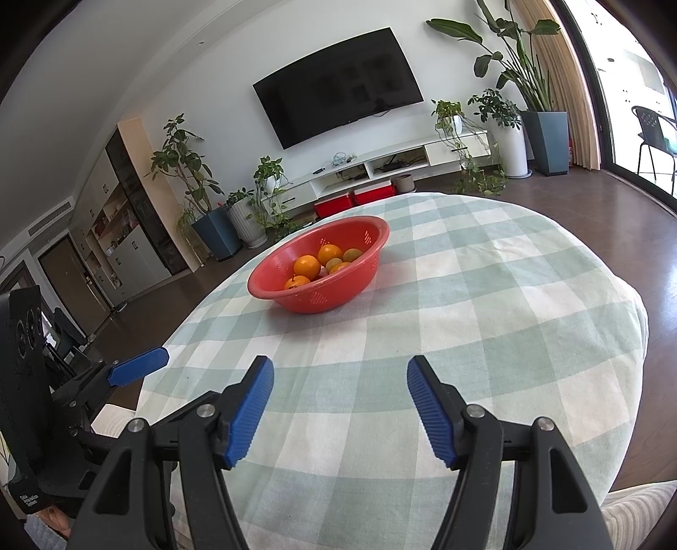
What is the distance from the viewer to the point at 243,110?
6.199ft

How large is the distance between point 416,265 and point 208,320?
34.3cm

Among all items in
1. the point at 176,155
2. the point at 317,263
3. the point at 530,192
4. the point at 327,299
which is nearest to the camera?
the point at 327,299

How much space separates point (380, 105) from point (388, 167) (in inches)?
22.02

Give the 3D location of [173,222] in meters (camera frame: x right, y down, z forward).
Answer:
(-1.990, -0.849, 2.561)

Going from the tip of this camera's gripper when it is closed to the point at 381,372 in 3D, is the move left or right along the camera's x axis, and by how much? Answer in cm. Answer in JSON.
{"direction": "right", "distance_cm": 3.2}

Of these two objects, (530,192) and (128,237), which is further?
(128,237)

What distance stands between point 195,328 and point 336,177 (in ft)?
6.965

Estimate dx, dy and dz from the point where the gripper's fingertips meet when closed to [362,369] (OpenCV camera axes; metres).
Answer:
(0.018, 0.028, 0.083)

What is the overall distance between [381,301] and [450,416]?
8.17 inches

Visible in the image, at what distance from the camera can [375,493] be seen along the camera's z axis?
123 millimetres

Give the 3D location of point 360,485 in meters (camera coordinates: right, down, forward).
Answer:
(0.013, 0.121, 0.131)

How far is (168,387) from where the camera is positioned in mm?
296

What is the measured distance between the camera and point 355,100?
1716 millimetres

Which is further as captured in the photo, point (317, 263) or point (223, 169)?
point (223, 169)

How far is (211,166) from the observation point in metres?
2.255

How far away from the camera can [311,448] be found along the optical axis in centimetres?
16.6

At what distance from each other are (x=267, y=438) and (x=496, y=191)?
76.08 inches

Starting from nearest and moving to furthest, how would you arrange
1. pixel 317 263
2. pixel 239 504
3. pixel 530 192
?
pixel 239 504 → pixel 317 263 → pixel 530 192

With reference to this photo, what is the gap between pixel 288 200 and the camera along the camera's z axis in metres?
2.146

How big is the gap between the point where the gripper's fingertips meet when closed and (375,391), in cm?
7.7

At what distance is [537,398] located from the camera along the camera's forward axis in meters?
0.126

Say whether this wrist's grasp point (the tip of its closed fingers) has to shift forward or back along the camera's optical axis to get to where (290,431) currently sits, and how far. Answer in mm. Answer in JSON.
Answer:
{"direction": "forward", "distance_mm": 56}

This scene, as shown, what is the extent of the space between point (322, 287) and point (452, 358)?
0.447ft

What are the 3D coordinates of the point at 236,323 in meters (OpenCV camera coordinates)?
(-0.158, 0.045, 0.373)

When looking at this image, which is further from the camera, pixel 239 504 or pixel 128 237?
pixel 128 237

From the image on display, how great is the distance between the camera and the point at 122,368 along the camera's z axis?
143 millimetres
